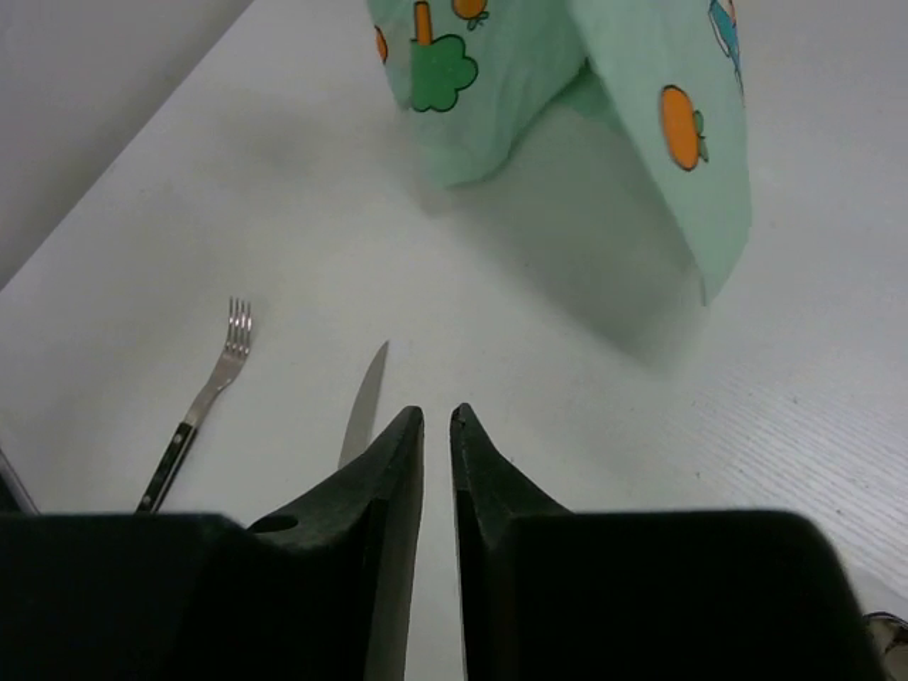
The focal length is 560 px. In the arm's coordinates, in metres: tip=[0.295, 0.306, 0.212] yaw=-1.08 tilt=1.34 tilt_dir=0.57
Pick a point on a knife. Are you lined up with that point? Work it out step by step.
Knife: pixel (366, 407)
Where the gripper would land if lowered vertically: (555, 519)
Error right in the picture ≈ -0.117 m
Error up in the picture ≈ 0.076 m
Picture right, in the arm's axes = (cos(yaw), sin(yaw)) = (cos(-1.08), sin(-1.08)) = (0.471, -0.882)
Picture up, in the arm's axes = (-sin(yaw), cos(yaw)) = (0.882, 0.471)
Move = error right · picture right + error up · picture up = -0.117 · (0.471, -0.882) + 0.076 · (0.882, 0.471) = (0.012, 0.139) m
Goal = tip + move = (0.295, 0.306) + (0.012, 0.139) = (0.307, 0.445) m
Distance to move = √(0.012² + 0.139²) = 0.140 m
Lined up (within 0.02 m)? 0.140 ≥ 0.02, so no
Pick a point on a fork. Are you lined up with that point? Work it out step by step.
Fork: pixel (234, 353)
Where the gripper would land if lowered vertically: (555, 519)
Error right in the picture ≈ -0.228 m
Error up in the picture ≈ 0.131 m
Picture right, in the arm's axes = (cos(yaw), sin(yaw)) = (cos(-1.08), sin(-1.08)) = (0.471, -0.882)
Picture up, in the arm's axes = (-sin(yaw), cos(yaw)) = (0.882, 0.471)
Move = error right · picture right + error up · picture up = -0.228 · (0.471, -0.882) + 0.131 · (0.882, 0.471) = (0.008, 0.263) m
Goal = tip + move = (0.295, 0.306) + (0.008, 0.263) = (0.303, 0.569) m
Distance to move = √(0.008² + 0.263²) = 0.263 m
Lined up (within 0.02 m)? 0.263 ≥ 0.02, so no
